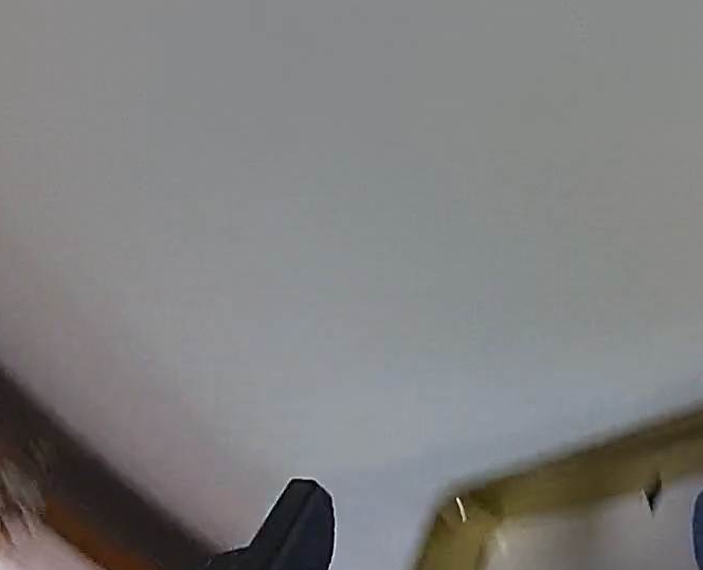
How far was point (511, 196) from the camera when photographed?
0.283 m

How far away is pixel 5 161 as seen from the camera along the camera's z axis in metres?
0.427

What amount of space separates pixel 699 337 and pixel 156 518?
673 millimetres

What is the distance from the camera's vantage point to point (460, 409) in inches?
15.87

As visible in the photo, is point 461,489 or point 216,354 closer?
point 461,489

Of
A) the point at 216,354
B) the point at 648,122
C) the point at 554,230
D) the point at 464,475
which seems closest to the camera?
the point at 648,122

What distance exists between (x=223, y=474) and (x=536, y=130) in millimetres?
468

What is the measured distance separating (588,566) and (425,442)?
0.639 ft

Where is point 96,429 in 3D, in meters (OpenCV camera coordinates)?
(-0.290, 0.153, 0.676)

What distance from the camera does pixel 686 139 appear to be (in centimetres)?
22.7

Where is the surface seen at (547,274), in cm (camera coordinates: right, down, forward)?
(9.4, -0.5, 30.4)

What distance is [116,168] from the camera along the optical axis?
38.3 centimetres

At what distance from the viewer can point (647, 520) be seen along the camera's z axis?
9.62 inches

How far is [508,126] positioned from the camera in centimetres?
26.0

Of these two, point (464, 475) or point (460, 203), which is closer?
point (460, 203)

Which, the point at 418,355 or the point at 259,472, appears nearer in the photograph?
the point at 418,355

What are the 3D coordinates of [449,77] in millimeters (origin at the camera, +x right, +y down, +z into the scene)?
(37, -85, 256)

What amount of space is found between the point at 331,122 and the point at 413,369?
0.167 metres

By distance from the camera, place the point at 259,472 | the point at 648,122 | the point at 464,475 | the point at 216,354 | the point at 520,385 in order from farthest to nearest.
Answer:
the point at 259,472, the point at 216,354, the point at 464,475, the point at 520,385, the point at 648,122

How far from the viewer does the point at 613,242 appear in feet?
0.902

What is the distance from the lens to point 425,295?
34.8 centimetres

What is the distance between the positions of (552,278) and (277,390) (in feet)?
0.790

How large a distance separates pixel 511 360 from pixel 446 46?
18.2cm
